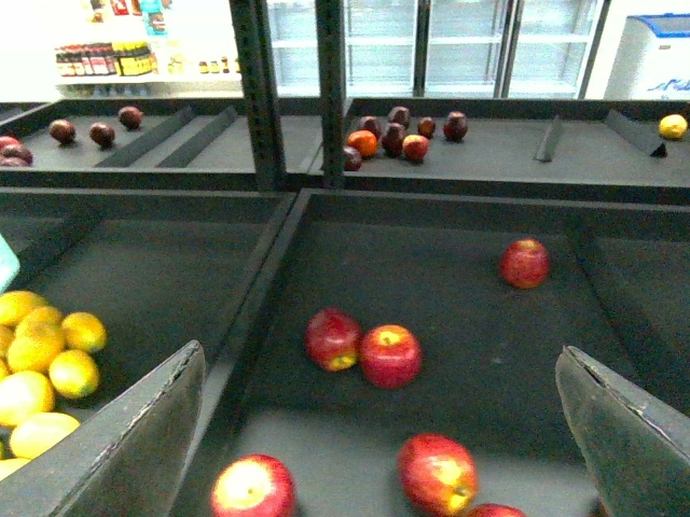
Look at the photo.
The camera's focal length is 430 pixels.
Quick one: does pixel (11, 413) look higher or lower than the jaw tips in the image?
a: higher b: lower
b: lower
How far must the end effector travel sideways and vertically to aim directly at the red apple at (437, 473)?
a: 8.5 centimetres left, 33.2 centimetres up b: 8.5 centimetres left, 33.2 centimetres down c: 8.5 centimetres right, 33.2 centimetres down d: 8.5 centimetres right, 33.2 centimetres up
c: 8.5 centimetres right, 33.2 centimetres down
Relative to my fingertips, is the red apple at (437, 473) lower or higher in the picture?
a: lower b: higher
a: lower
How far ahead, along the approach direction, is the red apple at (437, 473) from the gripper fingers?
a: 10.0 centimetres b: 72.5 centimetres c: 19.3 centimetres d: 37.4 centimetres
c: 19.3 centimetres
